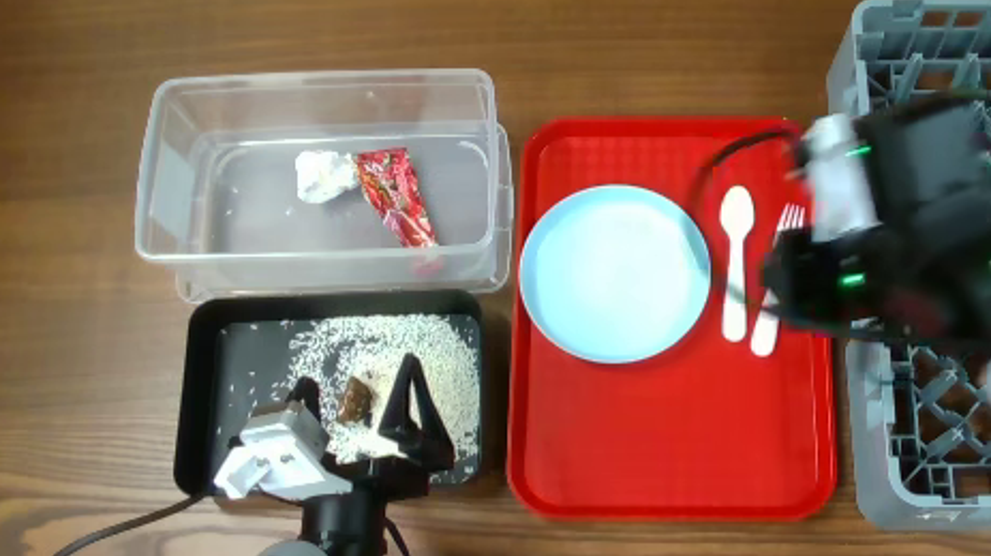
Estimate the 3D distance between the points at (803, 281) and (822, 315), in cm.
2.7
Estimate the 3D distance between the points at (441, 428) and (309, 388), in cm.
12.2
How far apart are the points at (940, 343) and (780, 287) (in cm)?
15.7
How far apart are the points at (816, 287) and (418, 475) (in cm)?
31.7
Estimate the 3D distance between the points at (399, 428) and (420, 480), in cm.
5.7
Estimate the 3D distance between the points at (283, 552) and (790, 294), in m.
0.36
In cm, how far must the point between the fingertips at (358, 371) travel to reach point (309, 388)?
4.7
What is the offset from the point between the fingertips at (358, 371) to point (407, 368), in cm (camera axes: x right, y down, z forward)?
4.6, -0.2, -3.2
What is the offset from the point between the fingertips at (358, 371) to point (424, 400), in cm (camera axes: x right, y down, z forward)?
5.6, 2.2, -2.2
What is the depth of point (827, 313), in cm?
64.5
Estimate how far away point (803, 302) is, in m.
0.64
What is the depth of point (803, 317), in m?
0.64
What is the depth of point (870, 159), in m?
0.54
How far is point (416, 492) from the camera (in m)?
0.71
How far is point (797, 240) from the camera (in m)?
0.63
